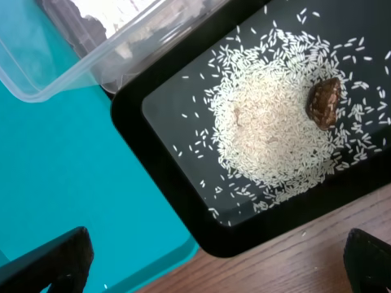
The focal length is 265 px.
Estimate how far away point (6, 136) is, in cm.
31.6
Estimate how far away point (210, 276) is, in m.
0.313
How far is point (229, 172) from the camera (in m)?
0.272
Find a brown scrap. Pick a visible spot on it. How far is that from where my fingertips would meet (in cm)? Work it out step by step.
Where the fingertips would meet: at (216, 242), depth: about 9.5 cm
Brown scrap: at (325, 101), depth: about 22.0 cm
Forward = object depth - fingertip depth = 22.0 - 9.5 = 12.5 cm
Right of the fingertips: about 9.1 cm
Down from the fingertips: about -7.2 cm
Distance = sqrt(forward^2 + right^2 + down^2) = sqrt(12.5^2 + 9.1^2 + (-7.2)^2) = 17.1 cm
